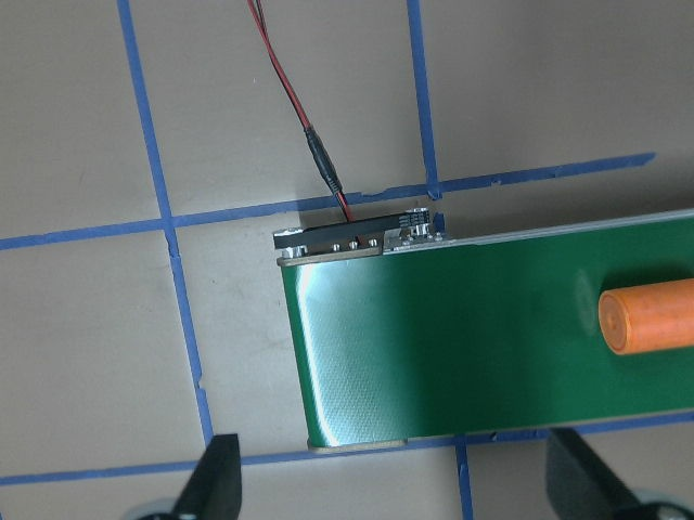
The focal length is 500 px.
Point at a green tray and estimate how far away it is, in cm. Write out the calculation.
Position in the image: (466, 336)
Endpoints: (487, 237), (511, 427)
Span in the image = sqrt((511 - 487)^2 + (427 - 237)^2) = 192 px
Real span ≈ 15.2 cm
Distance from the camera = focal length * real span / span in the image = 500 * 15.2 / 192 = 39.6 cm
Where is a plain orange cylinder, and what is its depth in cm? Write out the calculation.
Position in the image: (644, 319)
Endpoints: (644, 285), (653, 350)
Span in the image = sqrt((653 - 644)^2 + (350 - 285)^2) = 66 px
Real span ≈ 4.6 cm
Distance from the camera = focal length * real span / span in the image = 500 * 4.6 / 66 = 34.8 cm
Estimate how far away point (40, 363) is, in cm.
48.8
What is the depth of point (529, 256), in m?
0.372
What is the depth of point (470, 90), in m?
0.421
